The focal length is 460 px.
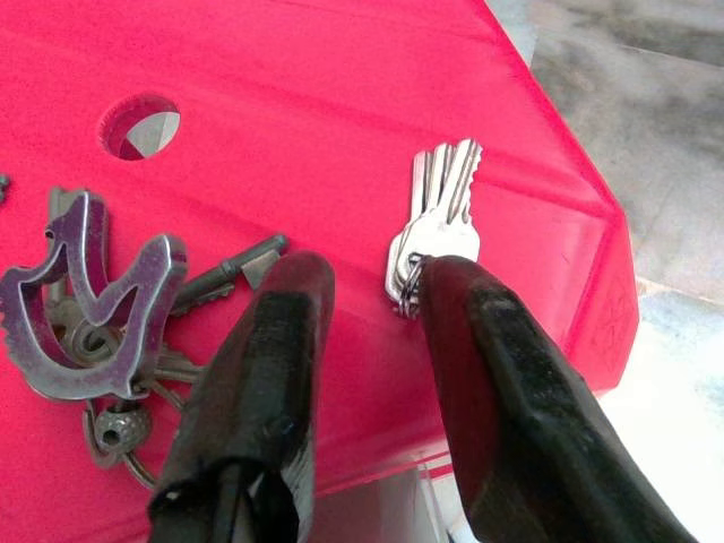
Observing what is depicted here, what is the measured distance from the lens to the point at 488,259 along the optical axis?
0.399 feet

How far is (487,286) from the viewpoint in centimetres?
9.0

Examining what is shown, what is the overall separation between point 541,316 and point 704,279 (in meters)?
0.529

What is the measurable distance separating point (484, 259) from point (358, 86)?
7.3 cm

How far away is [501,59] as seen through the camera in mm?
148

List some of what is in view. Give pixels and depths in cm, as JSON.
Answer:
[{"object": "silver keys", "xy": [437, 226], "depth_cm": 12.2}]

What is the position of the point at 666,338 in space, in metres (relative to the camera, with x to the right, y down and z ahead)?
(0.334, 0.079, 0.502)

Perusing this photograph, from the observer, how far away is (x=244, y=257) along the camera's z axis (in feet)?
0.411

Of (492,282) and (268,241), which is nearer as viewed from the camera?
(492,282)

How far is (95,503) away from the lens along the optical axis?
11.3cm

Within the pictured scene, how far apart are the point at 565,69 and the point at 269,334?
0.722 metres

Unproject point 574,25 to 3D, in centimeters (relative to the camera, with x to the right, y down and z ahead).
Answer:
(31.7, -35.9, 68.4)

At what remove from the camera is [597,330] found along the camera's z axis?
0.392 feet

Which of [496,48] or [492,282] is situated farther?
[496,48]

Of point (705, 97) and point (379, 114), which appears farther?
point (705, 97)

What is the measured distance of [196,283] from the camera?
0.123 m

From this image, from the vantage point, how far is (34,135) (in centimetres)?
16.9
